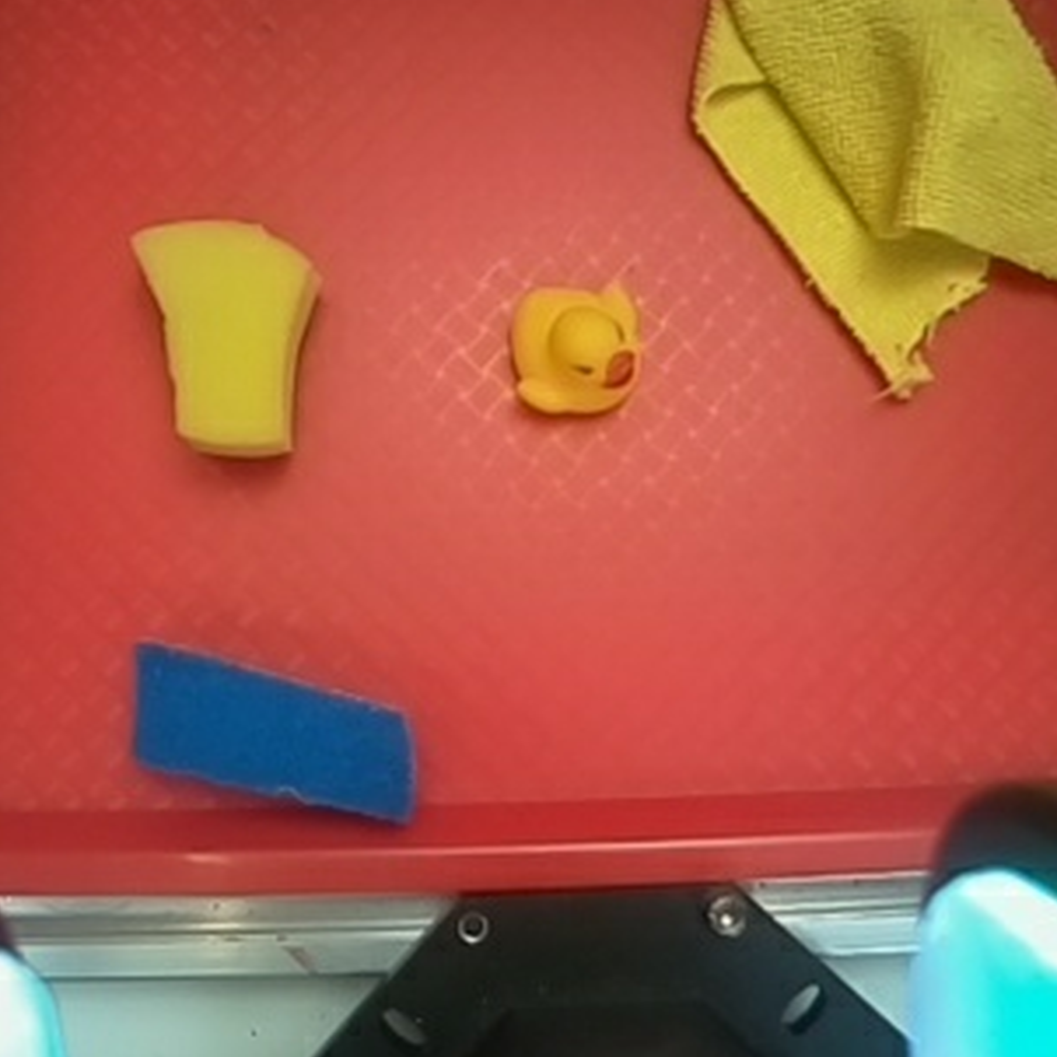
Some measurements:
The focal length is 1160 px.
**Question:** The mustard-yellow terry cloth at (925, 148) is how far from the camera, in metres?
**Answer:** approx. 0.271 m

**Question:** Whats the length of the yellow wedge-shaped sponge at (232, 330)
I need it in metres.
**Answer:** approx. 0.058 m

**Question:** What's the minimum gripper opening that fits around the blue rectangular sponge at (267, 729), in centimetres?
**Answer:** approx. 2.6 cm

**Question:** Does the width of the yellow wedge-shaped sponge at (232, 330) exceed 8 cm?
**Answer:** no

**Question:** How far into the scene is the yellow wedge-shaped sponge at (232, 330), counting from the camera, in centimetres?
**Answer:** approx. 27.2 cm

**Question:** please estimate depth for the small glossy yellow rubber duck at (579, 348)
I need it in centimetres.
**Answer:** approx. 27.6 cm

